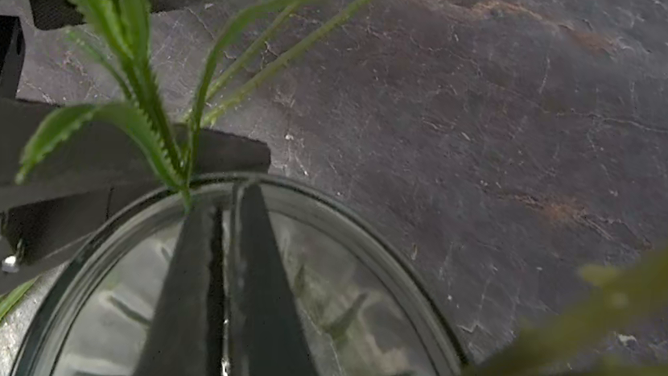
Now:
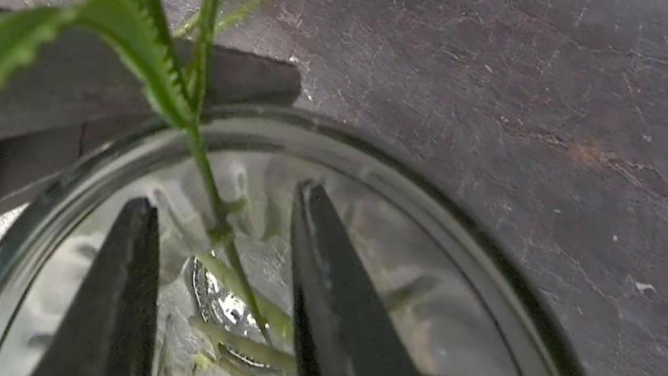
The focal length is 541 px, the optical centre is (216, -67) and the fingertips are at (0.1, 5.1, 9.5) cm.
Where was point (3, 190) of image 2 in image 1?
[49, 248]
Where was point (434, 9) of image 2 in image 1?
[412, 83]
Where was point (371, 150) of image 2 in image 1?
[321, 201]
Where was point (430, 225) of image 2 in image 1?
[362, 254]
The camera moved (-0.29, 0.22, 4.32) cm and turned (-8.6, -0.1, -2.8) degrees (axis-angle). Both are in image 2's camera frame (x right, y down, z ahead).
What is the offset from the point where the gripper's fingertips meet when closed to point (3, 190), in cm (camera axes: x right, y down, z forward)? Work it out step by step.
In image 1: (49, 248)
Lens distortion: small, but non-square pixels can throw off triangulation
Depth by eye ≈ 10.2 cm
Right of the camera ≈ -4.0 cm
Down from the camera ≈ 4.5 cm
Offset = (right, down, depth) - fingertips = (-4.0, 4.5, 10.2) - (0.1, 5.1, 9.5) = (-4.1, -0.6, 0.7) cm
Between the fingers? maybe
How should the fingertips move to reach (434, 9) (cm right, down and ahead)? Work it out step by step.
In image 1: (412, 83)
Lens distortion: small
Corrected for the turn = (412, 83) rotated by (8.6, 0.1, 2.8) degrees = (402, 8)
Parallax in x = 402 - 434 = -32 px
Pixels from centre = 402 - 216 = 186 px
Depth = (focal length · move right - pixels from centre · move ahead) / parallax = (541 · (-0.29) - 186 · 4.32) / (-32) = (-156.89 - 803.52) / (-32) = -960.41 / (-32) = 30.0 cm
Right of the camera ≈ 12.1 cm
Down from the camera ≈ 3.9 cm
Offset = (right, down, depth) - fingertips = (12.1, 3.9, 30.0) - (0.1, 5.1, 9.5) = (12.0, -1.2, 20.5) cm
Between the fingers? no
